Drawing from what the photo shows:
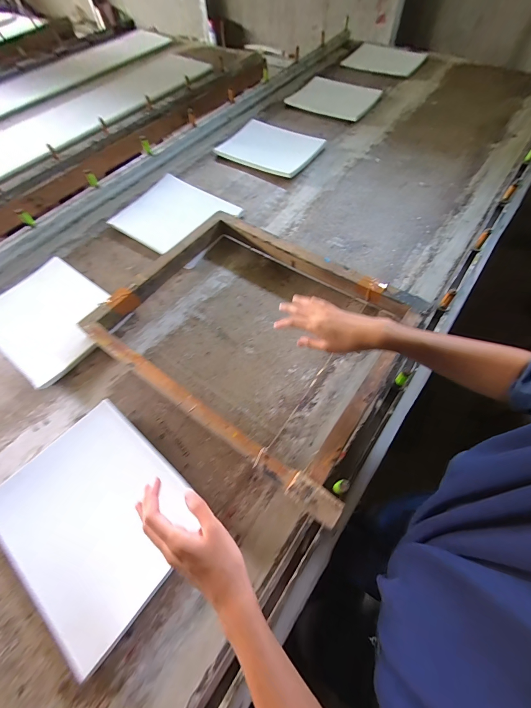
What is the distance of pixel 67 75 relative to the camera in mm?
1383

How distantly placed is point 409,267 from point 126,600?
735 millimetres

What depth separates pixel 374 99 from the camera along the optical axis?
1047 mm

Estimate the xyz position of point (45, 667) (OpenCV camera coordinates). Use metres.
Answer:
(-0.263, 0.374, 0.350)

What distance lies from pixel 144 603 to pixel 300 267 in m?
0.593

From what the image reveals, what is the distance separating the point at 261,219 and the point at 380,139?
1.763 ft

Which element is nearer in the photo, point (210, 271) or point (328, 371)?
point (328, 371)

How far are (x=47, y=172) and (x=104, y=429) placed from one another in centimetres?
101.4

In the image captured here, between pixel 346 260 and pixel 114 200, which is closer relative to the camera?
pixel 346 260

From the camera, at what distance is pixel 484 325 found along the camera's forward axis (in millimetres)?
1625

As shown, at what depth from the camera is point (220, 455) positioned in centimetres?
45.7

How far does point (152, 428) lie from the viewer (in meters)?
0.487

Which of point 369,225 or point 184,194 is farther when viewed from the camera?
point 184,194

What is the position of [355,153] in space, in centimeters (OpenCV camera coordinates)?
(26.6, -59.3, 86.5)

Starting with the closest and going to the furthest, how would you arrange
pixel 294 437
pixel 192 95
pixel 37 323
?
1. pixel 294 437
2. pixel 37 323
3. pixel 192 95

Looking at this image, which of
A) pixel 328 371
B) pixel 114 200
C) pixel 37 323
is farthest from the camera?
pixel 114 200

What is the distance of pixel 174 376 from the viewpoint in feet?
1.706

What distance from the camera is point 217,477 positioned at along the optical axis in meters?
0.443

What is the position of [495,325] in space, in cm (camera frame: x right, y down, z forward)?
(126.6, -15.7, 161.2)

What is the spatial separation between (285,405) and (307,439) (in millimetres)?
65

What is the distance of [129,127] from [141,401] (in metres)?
1.114

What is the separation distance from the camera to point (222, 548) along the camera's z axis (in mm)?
289

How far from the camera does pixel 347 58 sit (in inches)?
46.89
